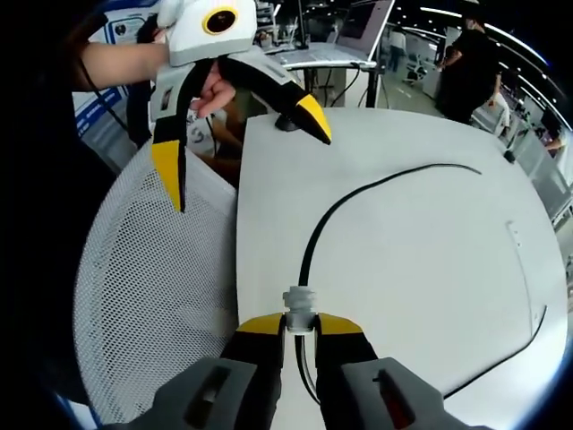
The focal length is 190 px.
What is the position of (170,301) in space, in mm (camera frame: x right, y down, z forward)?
(-142, 91, 171)

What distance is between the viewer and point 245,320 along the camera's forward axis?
0.20 m

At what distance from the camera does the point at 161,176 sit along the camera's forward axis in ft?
0.33

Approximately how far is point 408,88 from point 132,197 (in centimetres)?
459.9

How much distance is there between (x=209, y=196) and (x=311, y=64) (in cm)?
39.4

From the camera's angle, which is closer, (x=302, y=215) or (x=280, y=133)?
(x=302, y=215)

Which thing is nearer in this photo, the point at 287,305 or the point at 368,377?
the point at 368,377

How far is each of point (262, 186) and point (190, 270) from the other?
177mm

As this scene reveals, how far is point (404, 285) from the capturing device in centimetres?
20.7

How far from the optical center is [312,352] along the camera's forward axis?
6.96 inches

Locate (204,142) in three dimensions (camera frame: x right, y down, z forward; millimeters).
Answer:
(-336, -301, 614)

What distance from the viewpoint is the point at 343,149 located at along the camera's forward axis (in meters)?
0.35

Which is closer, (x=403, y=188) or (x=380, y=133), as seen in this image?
(x=403, y=188)

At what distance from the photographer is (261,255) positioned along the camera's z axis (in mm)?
247

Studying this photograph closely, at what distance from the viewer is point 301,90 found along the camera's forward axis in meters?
0.15

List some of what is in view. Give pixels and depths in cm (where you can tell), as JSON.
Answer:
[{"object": "gland", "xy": [300, 309], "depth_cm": 10.5}, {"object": "tabletop", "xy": [422, 268], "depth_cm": 21.5}, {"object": "white mesh chair", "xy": [153, 296]}]

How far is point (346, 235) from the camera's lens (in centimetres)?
25.3

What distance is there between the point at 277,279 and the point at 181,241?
133 millimetres
